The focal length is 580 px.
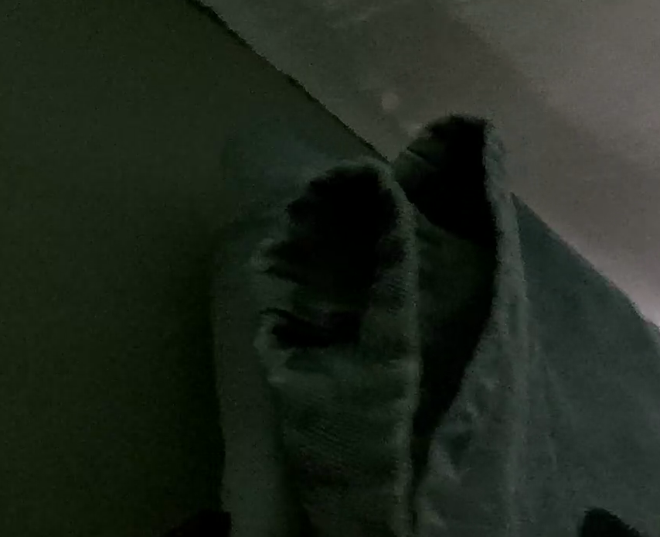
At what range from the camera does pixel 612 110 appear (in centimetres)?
32.7

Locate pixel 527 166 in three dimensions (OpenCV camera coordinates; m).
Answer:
(0.127, -0.070, 0.366)

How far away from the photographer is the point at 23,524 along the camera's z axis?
13.2cm

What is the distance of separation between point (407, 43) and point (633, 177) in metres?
0.178

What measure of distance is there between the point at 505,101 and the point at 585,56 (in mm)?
57

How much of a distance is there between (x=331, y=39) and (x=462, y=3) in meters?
0.076

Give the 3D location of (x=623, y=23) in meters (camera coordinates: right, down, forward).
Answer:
(0.160, -0.150, 0.288)

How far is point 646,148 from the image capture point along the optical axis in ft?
1.116

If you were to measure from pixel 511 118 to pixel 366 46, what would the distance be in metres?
0.099

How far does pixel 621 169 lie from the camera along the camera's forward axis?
0.354 meters

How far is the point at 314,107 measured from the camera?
1.161ft

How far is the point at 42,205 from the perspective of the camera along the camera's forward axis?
0.611ft

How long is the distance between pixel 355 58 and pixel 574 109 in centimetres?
13.6

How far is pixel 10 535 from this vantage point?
12.7cm

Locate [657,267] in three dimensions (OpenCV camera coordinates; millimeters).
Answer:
(254, -8, 408)

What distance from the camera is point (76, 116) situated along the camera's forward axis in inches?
8.56

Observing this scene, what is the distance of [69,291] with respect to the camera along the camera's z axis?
180mm

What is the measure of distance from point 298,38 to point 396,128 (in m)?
0.085
